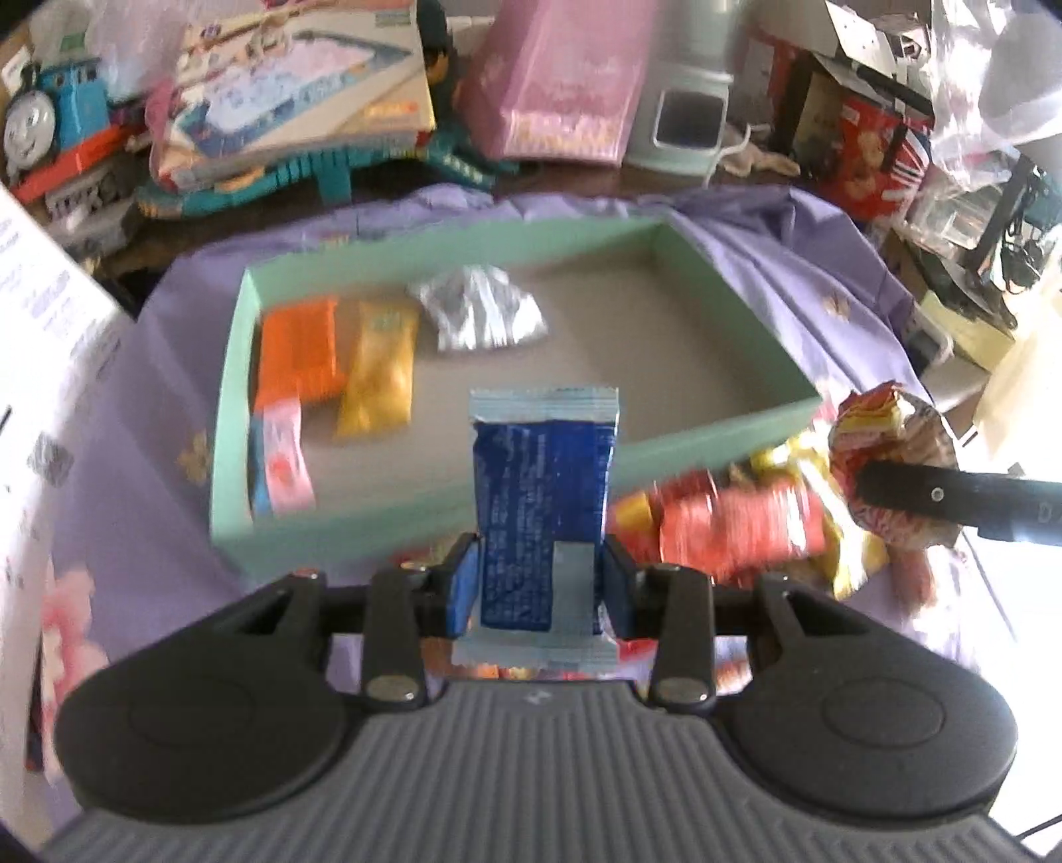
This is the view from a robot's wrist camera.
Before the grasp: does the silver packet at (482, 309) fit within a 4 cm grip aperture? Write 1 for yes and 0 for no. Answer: 0
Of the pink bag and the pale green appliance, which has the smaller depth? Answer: the pink bag
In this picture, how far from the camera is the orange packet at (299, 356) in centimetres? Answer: 32.1 cm
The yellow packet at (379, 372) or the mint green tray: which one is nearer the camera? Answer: the yellow packet
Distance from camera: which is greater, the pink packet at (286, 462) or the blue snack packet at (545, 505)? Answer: the pink packet
